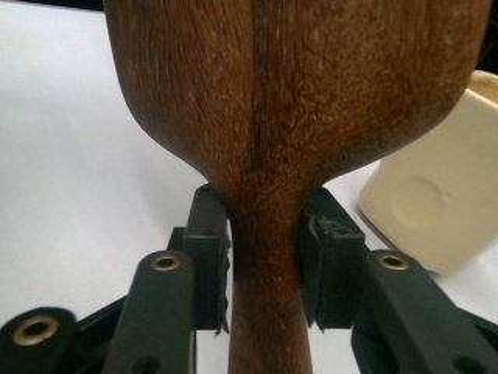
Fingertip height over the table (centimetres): 7.8
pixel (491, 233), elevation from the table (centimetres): 5.3
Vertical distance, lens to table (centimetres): 15.4
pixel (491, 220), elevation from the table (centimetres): 6.0
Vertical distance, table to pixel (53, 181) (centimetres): 0.0
